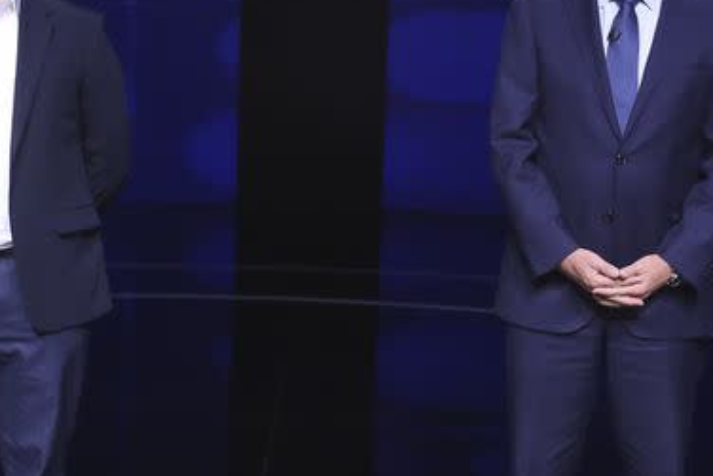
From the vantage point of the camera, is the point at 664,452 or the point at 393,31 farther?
the point at 393,31

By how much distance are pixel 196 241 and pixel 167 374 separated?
3.17m

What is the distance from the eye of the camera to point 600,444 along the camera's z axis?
503 cm

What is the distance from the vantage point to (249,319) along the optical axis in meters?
6.80

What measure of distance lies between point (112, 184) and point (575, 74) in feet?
3.01

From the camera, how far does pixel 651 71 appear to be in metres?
3.02

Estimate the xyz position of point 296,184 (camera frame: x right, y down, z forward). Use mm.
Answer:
(-368, -326, 10042)

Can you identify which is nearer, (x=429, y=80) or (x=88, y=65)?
(x=88, y=65)

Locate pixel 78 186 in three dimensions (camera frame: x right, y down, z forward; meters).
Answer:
(-0.53, -0.10, 3.09)

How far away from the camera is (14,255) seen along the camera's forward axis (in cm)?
301

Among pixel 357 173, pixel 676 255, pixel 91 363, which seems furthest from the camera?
pixel 357 173

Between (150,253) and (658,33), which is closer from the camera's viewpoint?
(658,33)

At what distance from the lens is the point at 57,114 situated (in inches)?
119

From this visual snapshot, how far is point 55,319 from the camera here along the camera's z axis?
303cm

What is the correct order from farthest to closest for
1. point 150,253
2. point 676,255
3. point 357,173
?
1. point 357,173
2. point 150,253
3. point 676,255

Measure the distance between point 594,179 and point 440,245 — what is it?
6.03 metres

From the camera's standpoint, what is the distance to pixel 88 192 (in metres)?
3.12

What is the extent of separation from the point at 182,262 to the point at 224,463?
3.54 m

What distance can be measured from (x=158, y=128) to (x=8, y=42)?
727cm

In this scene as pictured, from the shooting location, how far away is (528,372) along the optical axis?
3119 mm

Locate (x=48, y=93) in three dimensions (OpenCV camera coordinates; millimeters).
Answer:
(-571, -267, 3011)

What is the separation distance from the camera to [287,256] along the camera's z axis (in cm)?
846

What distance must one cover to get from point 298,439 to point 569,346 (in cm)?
204
